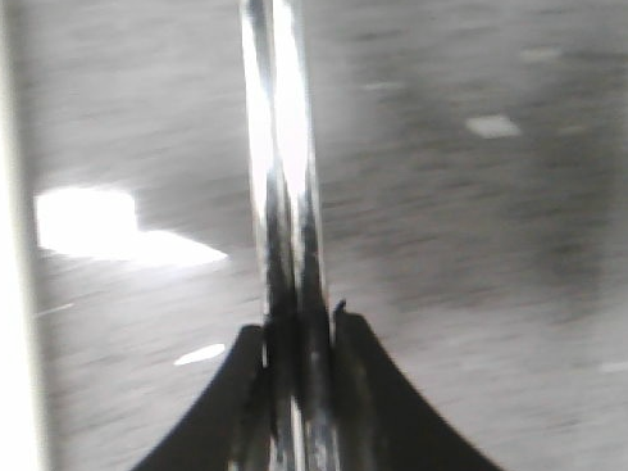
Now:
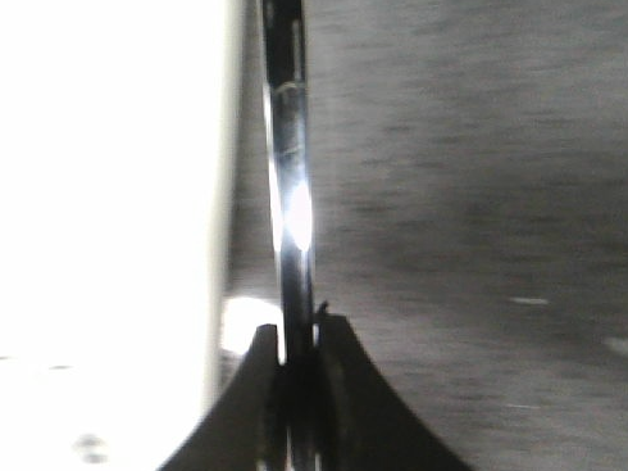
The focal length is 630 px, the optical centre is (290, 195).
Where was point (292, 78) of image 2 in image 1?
moved
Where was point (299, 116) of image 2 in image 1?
moved
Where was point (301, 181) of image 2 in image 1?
moved
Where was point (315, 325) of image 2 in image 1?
on the gripper
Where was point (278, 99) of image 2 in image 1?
moved
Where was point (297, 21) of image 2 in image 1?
moved
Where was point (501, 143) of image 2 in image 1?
out of view
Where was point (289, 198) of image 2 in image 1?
moved
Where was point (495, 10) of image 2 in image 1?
out of view
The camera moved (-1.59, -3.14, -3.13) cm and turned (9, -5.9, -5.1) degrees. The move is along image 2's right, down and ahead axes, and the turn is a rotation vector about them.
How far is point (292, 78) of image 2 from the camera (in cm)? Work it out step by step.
Same point in image 1: it moved, so can't triangulate
Depth by eye ~ 8.7 cm
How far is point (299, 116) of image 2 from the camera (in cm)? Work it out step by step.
Same point in image 1: it moved, so can't triangulate
Depth by eye ~ 8.9 cm
